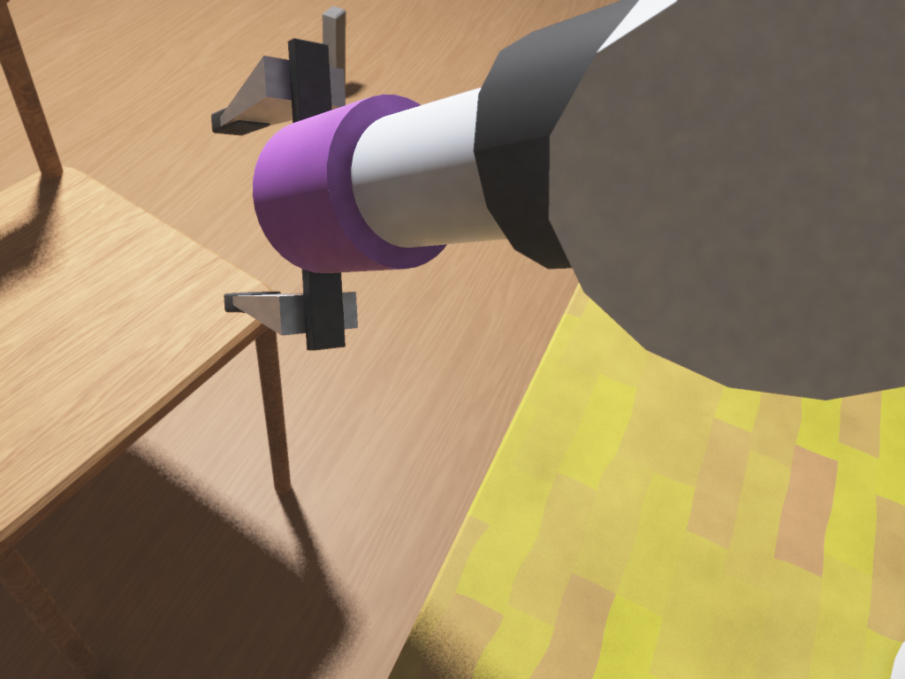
<question>Does pixel (324, 353) lie beyond 1 m of the camera? (yes/no)</question>
<answer>Yes.</answer>
<question>Depth reading at pixel (550, 260)? (Unit: meters)</question>
<answer>0.203 m.</answer>
<question>what is distance of pixel (703, 373) to the camera
(Unit: meters)</question>
<answer>0.163 m.</answer>
<question>the camera and pixel (568, 287) less than 4 m apart? (yes/no)</question>
<answer>Yes.</answer>
<question>How far do you reckon pixel (550, 260) is from pixel (234, 132)? (Unit: meters)</question>
<answer>0.207 m.</answer>
<question>How far does pixel (326, 339) lie from the point of view of this shot? (Unit: meters)</question>
<answer>0.306 m.</answer>
